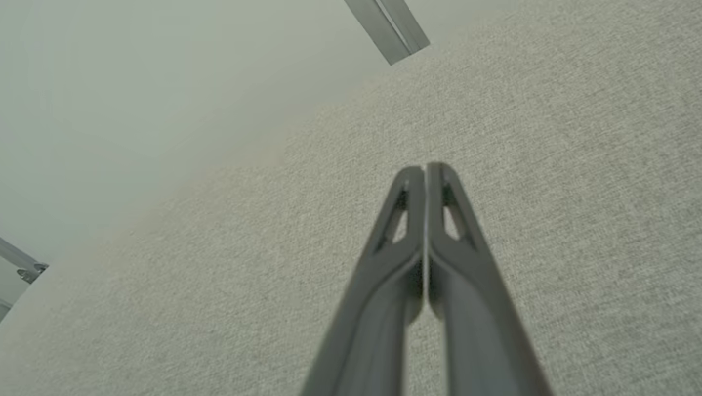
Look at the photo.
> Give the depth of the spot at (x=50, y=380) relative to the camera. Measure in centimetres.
Roughly 40.2 centimetres from the viewpoint.
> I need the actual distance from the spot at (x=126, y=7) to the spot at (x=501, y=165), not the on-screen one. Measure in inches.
Close to 27.4 inches.
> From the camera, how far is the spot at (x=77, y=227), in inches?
43.2 inches or so.
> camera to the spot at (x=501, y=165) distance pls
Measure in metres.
About 0.245 metres from the camera.
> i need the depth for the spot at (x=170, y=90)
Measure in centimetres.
Roughly 82.8 centimetres from the viewpoint.
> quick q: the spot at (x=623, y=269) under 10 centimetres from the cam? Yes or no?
no
